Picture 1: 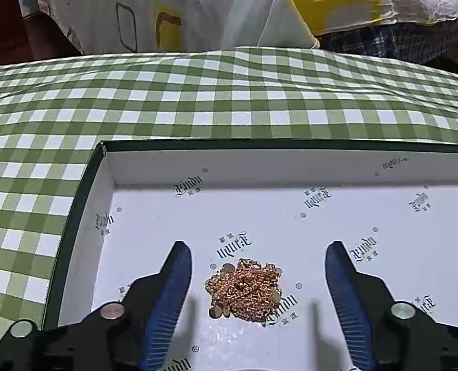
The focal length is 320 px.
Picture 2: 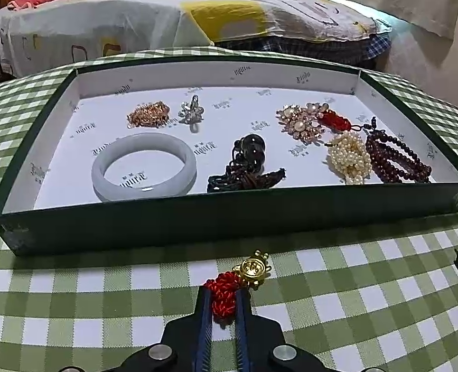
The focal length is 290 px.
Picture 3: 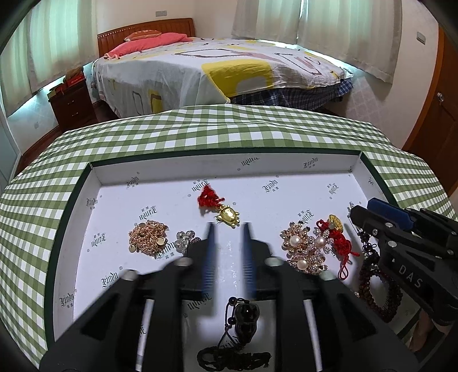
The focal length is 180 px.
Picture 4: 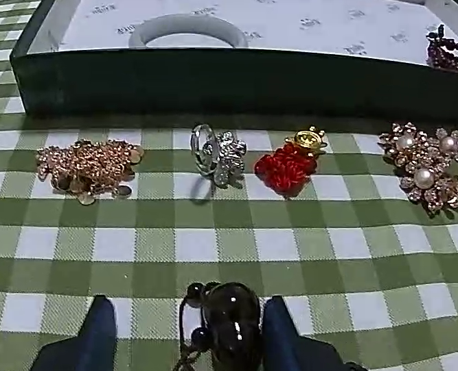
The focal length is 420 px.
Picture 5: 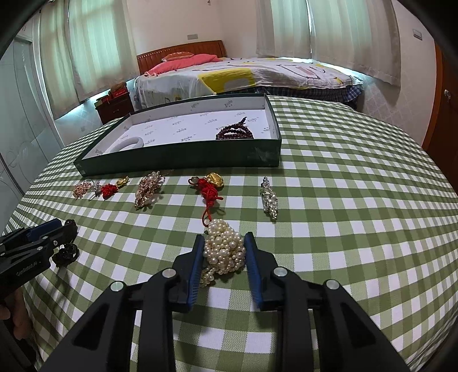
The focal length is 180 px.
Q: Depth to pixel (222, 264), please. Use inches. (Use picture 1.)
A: 6.3 inches.
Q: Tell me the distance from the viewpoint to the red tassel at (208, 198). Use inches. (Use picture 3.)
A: Maybe 6.0 inches.
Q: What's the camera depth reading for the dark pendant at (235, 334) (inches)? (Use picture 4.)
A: Somewhere near 4.5 inches.
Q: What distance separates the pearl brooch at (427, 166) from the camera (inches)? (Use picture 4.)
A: Its depth is about 6.9 inches.
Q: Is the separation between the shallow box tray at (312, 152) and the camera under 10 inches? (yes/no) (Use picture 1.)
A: Yes.
